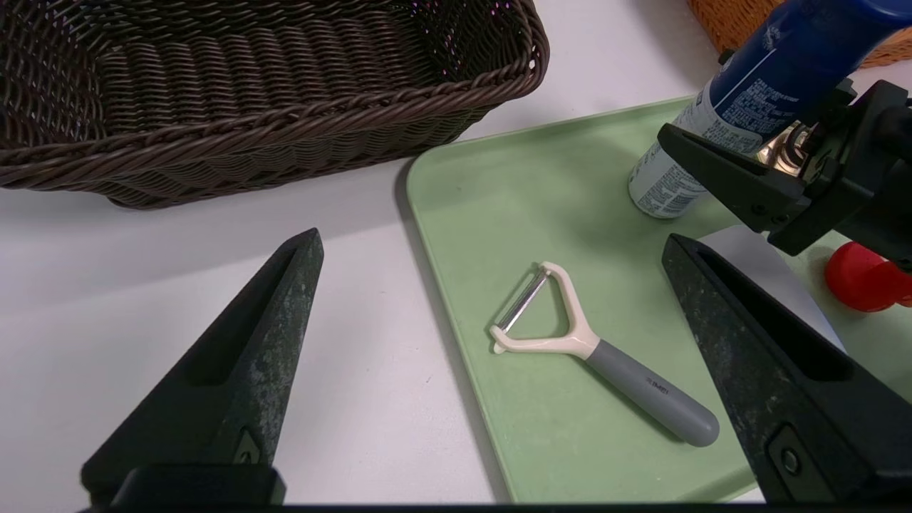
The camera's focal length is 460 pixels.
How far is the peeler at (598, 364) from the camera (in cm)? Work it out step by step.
Real size: about 13.6 cm
Edges: (516, 301), (704, 446)
Size in pixels = sqrt((704 - 516)^2 + (446 - 301)^2) = 237 px
Distance = focal length * real size / size in pixels = 460 * 13.6 / 237 = 26.4 cm
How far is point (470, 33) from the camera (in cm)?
30.9
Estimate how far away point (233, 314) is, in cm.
8.7
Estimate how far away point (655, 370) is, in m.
0.292
